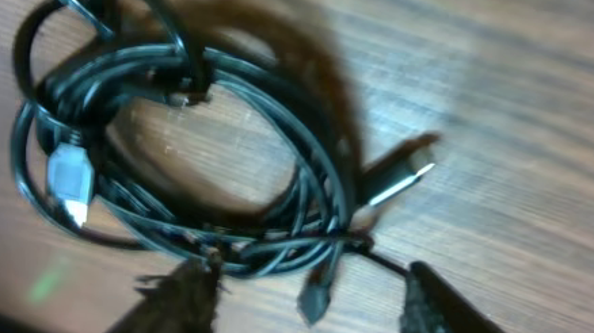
Is the smaller plug at column 69, row 169 right of the gripper or left of it?
left
how far forward along the approach axis is the smaller plug at column 69, row 169 relative to the finger tips
approximately 0.065 meters
